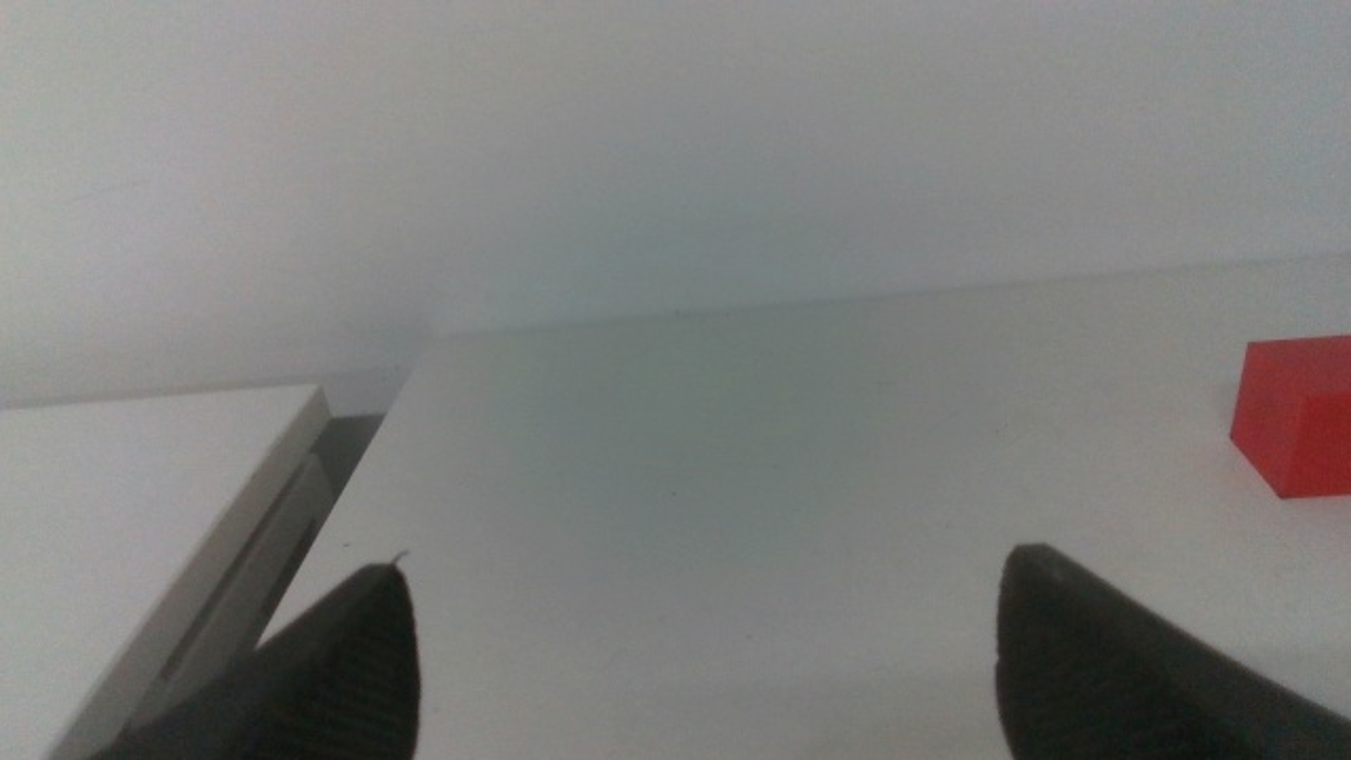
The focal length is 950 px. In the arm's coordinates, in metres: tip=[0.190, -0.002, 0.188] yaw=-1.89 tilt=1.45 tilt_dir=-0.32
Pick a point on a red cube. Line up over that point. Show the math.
Red cube: pixel (1292, 414)
Going straight down, the gripper lands: below the picture
Offset right in the picture ≈ 0.242 m
Offset up in the picture ≈ 0.246 m
Picture right, in the arm's axes = (cos(yaw), sin(yaw)) = (cos(-1.89), sin(-1.89)) = (-0.314, -0.949)
Picture up, in the arm's axes = (-sin(yaw), cos(yaw)) = (0.949, -0.314)
Move = offset right × picture right + offset up × picture up = 0.242 × (-0.314, -0.949) + 0.246 × (0.949, -0.314) = (0.157, -0.307) m
New position = tip + move = (0.190, -0.002) + (0.157, -0.307) = (0.347, -0.309) m
Distance to move = √(0.157² + (-0.307)²) = 0.345 m
Already lined up (within 0.02 m)? 0.345 ≥ 0.02, so no
